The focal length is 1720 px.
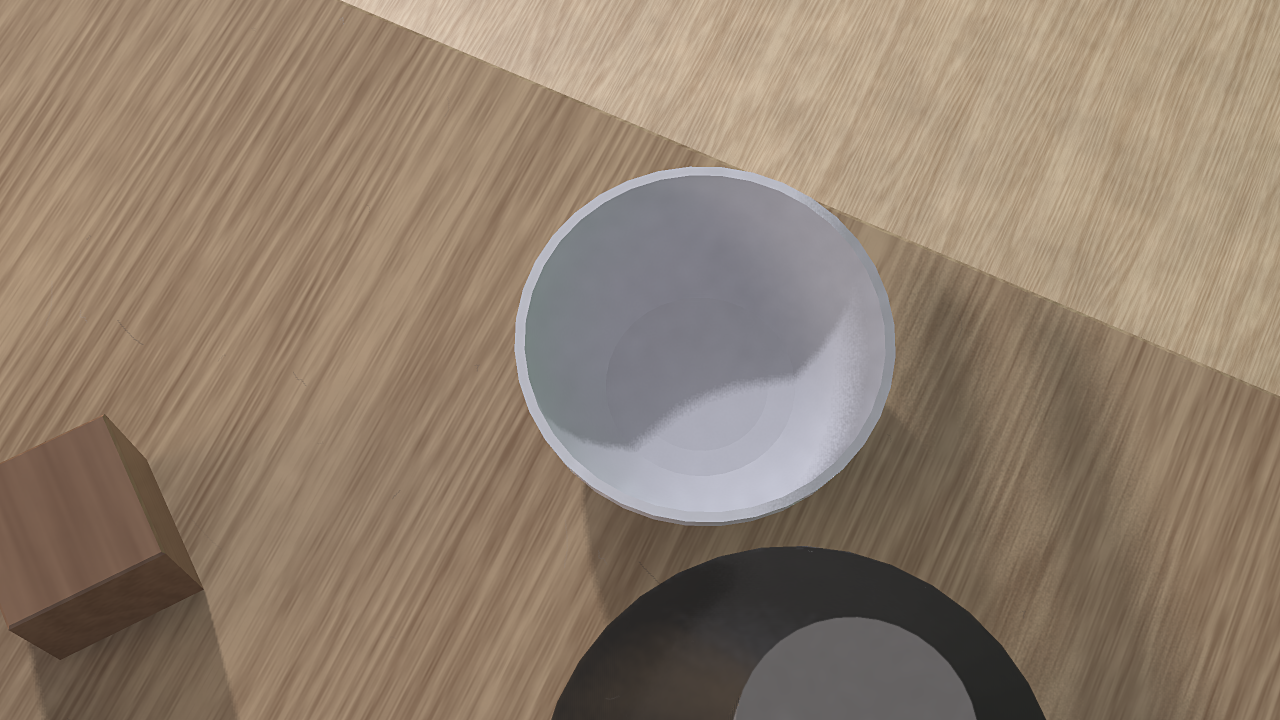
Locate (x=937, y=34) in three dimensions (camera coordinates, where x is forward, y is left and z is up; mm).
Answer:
(1557, -269, 294)

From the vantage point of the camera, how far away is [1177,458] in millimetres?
548

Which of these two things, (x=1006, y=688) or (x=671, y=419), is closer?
(x=1006, y=688)

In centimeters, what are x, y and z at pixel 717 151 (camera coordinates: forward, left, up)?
(151.7, -6.8, 18.4)

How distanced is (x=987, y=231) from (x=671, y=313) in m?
0.978

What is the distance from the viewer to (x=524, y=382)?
19.95 inches

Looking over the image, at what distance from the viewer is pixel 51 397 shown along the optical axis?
0.555 meters

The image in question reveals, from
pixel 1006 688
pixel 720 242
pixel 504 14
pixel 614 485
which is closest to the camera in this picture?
pixel 1006 688

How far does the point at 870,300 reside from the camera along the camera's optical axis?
1.713ft

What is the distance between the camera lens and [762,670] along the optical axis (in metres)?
0.214

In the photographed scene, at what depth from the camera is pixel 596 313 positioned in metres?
0.551

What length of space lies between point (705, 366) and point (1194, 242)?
3.419ft

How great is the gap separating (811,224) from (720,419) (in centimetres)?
6.9

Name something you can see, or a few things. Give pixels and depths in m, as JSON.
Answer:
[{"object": "bowl", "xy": [704, 345], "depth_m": 0.557}]

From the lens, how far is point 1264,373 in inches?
56.84

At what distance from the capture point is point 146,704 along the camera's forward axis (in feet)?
1.710

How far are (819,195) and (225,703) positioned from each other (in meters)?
1.049

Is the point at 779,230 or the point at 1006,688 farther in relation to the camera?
the point at 779,230
